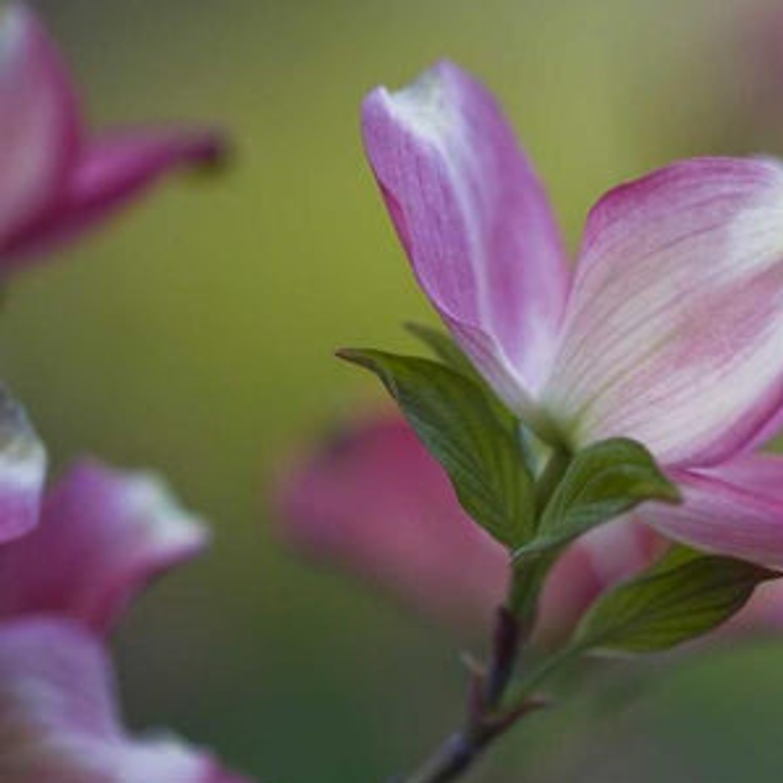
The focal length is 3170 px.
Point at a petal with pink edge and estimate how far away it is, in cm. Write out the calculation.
Pixel: (472, 223)
Endpoints: (415, 82), (530, 412)
Span in the image = √((530 - 415)² + (412 - 82)²) = 349 px
Actual span ≈ 4.0 cm
Distance = focal length · actual span / span in the image = 3170 · 4.0 / 349 = 36.3 cm
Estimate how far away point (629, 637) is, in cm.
35.6
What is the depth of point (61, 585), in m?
0.398
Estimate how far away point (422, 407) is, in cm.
34.5
